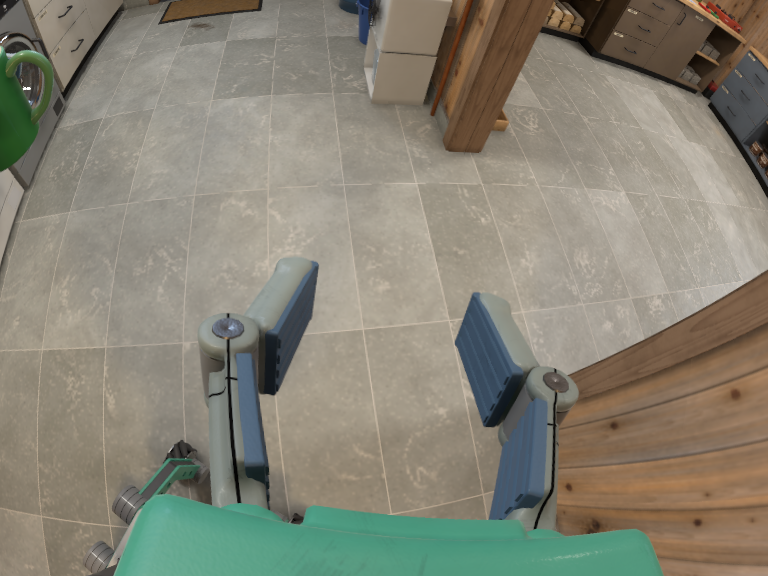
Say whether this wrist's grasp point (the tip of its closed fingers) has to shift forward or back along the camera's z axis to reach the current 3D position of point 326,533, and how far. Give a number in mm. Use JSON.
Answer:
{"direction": "back", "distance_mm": 88}

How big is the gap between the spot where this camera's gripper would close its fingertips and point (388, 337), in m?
1.17

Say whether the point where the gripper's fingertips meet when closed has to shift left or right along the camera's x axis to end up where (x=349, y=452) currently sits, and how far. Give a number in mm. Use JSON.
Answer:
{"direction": "left", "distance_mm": 106}

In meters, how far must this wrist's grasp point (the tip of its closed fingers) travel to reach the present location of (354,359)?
1.14

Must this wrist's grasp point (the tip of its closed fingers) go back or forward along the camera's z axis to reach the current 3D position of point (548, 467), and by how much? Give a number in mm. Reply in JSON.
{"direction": "back", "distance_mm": 56}

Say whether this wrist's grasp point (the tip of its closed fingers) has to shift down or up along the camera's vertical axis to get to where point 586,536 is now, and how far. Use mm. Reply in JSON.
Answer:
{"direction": "down", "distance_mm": 24}

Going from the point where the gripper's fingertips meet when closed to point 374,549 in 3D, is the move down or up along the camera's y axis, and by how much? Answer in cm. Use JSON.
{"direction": "down", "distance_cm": 1.9}

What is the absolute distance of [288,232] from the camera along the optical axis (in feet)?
4.58

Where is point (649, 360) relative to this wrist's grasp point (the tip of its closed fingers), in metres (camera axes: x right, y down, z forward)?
(0.547, 0.139, 0.554)

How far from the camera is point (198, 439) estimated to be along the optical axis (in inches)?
41.39

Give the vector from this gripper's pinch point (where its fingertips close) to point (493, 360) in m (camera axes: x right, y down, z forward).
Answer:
(0.029, 0.010, -0.019)

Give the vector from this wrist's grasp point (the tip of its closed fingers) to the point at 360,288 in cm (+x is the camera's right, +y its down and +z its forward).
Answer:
(-8.2, -0.9, 122.2)

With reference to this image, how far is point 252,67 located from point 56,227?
1.26m

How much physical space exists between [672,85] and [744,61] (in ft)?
2.86

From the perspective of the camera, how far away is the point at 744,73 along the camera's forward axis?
2220 millimetres

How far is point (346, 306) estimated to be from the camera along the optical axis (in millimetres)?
1313

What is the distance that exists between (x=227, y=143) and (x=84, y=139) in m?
0.80

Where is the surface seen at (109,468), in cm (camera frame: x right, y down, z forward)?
(-86.8, 57.1, 94.8)

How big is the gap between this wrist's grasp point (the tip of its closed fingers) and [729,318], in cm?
68.3

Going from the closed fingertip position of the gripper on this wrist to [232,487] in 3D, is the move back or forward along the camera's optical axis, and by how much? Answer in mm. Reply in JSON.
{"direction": "back", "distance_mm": 67}
